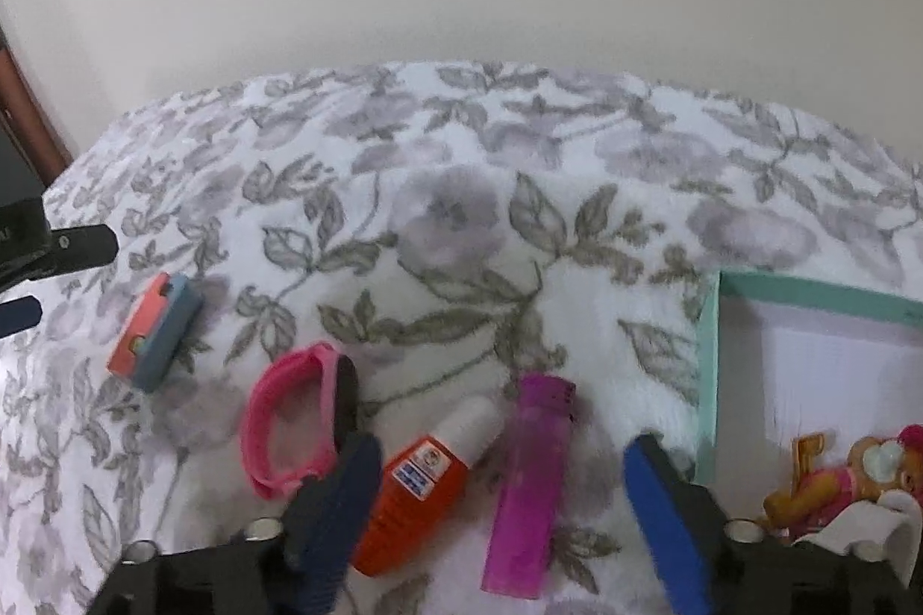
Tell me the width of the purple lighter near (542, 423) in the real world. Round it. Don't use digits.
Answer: Two centimetres
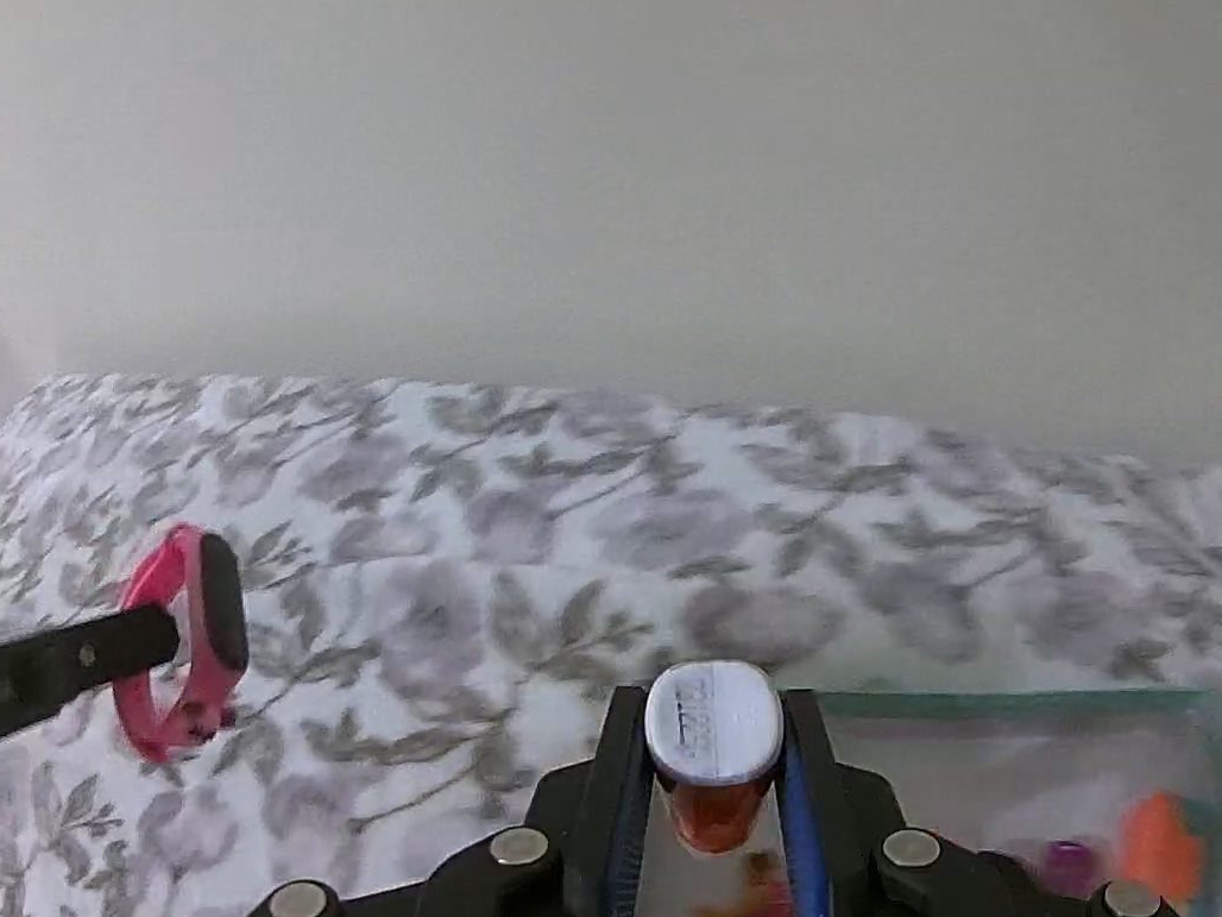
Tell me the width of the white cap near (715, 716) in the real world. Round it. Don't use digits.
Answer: Two centimetres
